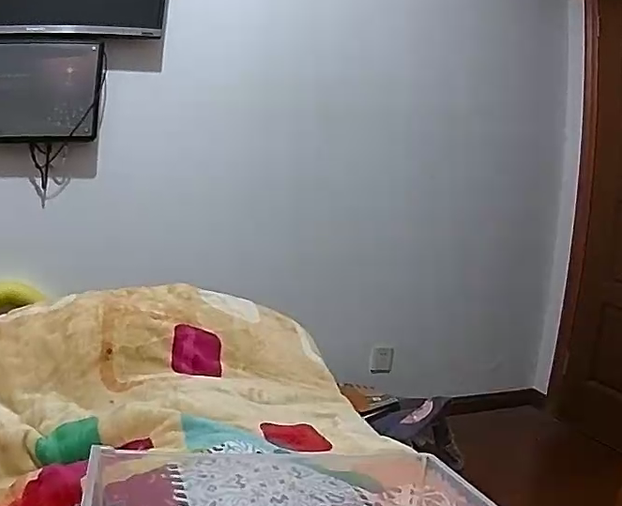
Q: Point (338, 180) and point (164, 30): which is further from the camera?
A: point (338, 180)
Q: Distance of point (131, 97) from the lens? Give it in m. Leave out the unit.
A: 1.61
Q: From the camera's point of view, how much farther is point (147, 127) than point (30, 79)? Give it in m. Leave out the unit.
A: 0.23
